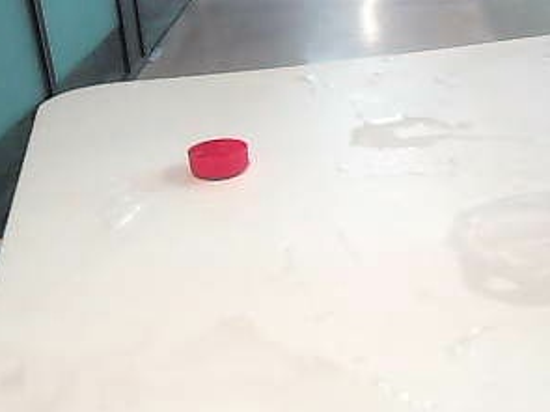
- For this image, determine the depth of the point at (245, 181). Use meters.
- 0.452 m
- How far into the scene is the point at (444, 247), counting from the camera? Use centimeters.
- 36.8 cm
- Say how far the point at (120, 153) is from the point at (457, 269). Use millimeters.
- 237 mm
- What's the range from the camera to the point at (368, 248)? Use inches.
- 14.6 in
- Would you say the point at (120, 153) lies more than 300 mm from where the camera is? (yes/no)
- Yes
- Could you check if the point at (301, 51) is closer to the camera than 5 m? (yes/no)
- Yes
